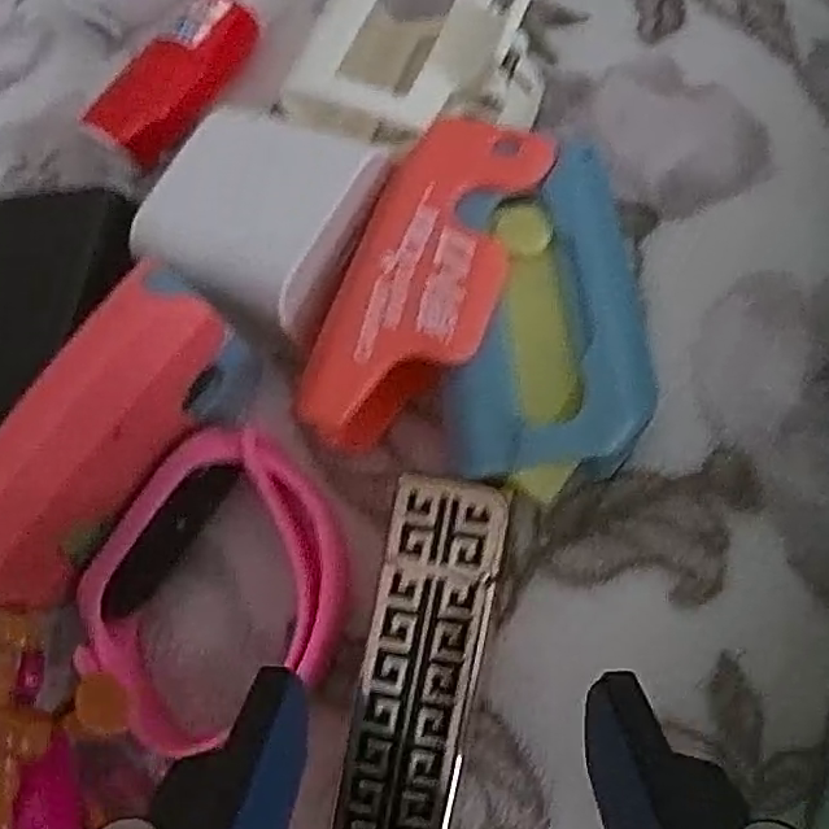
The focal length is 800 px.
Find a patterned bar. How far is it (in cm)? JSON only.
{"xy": [419, 707], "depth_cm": 13.0}
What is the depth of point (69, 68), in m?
0.21
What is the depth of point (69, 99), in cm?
20.2
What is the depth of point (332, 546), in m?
0.14
